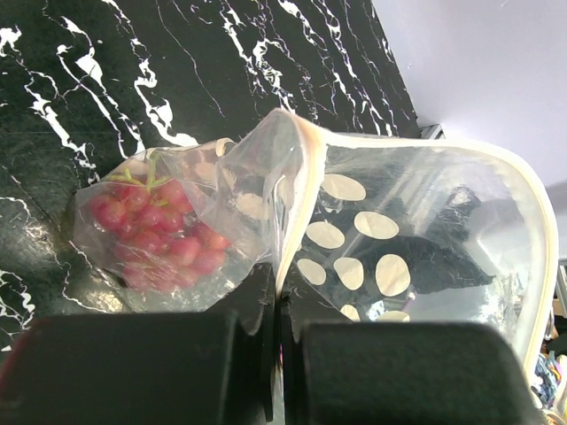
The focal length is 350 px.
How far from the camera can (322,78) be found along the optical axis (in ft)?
1.404

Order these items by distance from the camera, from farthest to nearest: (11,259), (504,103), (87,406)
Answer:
(504,103)
(11,259)
(87,406)

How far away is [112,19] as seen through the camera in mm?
270

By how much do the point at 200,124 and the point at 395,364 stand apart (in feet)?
1.025

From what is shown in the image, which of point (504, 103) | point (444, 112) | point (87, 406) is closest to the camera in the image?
point (87, 406)

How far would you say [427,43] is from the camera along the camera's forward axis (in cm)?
54.9

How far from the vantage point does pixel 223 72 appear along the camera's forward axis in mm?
335

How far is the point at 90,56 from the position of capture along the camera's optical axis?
0.849ft

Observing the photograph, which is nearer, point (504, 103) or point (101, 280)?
point (101, 280)

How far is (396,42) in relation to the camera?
55.2 cm

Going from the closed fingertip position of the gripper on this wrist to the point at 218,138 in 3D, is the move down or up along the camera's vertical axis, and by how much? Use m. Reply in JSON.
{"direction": "up", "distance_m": 0.092}

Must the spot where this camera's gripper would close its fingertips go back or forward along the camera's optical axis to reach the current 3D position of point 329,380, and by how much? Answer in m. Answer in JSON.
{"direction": "back", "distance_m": 0.118}

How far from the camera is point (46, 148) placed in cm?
23.7

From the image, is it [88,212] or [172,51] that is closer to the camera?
[88,212]

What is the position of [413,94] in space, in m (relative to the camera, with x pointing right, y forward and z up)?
(0.226, 0.603, 0.214)

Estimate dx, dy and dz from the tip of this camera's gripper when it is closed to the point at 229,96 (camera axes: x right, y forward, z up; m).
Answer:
(-0.053, 0.188, 0.136)

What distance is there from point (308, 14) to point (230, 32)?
0.128 metres

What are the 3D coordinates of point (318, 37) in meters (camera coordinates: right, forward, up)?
(0.042, 0.427, 0.222)

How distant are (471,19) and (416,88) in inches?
4.91

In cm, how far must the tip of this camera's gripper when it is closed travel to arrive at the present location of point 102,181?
17.2

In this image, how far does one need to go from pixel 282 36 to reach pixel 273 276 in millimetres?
355

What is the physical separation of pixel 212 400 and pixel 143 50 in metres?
0.317

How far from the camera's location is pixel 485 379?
31 millimetres

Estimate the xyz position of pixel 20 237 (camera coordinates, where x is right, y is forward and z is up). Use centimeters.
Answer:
(-17.4, 22.5, -1.5)

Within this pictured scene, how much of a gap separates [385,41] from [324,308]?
1.804 ft

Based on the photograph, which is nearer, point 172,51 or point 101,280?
point 101,280

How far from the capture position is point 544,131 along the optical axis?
21.38 inches
